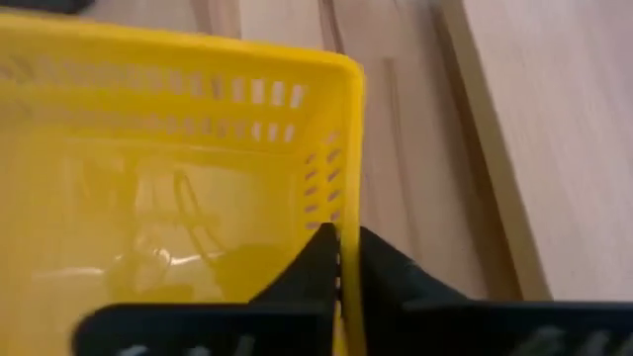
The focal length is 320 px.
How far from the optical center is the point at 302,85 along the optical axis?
114mm

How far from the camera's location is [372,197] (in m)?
0.155

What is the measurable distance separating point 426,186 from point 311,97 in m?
0.080

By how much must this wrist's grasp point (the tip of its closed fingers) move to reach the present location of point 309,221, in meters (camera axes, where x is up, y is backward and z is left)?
(0.001, -0.029, 0.013)

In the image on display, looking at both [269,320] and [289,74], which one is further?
[289,74]

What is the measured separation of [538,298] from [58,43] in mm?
185

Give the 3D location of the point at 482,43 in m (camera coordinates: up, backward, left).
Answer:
(0.060, -0.138, -0.073)

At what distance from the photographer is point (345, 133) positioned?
0.331ft

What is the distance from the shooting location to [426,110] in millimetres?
175

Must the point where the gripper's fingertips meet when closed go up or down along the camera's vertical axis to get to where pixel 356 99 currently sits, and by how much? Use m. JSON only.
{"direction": "up", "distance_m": 0.044}

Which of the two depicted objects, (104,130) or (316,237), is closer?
(316,237)

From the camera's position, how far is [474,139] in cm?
17.5

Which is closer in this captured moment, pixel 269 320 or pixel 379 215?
pixel 269 320

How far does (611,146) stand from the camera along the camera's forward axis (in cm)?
13.4

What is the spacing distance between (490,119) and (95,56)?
0.150 m

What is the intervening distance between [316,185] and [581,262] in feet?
0.344

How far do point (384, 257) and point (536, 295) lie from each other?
80 millimetres

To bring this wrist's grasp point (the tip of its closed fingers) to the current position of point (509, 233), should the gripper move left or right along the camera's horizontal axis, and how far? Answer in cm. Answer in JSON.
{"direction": "right", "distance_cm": 6.8}

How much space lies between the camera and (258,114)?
0.132 meters

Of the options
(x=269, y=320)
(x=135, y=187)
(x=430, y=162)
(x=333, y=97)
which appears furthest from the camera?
(x=430, y=162)

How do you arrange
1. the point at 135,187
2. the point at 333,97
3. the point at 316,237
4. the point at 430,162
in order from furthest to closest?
the point at 430,162 > the point at 135,187 > the point at 333,97 > the point at 316,237

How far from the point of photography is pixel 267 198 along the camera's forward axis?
0.480ft

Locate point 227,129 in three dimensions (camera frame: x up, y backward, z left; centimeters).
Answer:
(2.2, -13.9, 3.7)

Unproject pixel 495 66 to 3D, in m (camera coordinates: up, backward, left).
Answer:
(0.048, -0.136, -0.078)

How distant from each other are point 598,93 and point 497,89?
0.164 ft

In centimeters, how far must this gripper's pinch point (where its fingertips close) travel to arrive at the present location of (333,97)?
4.8

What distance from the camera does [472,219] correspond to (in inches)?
6.39
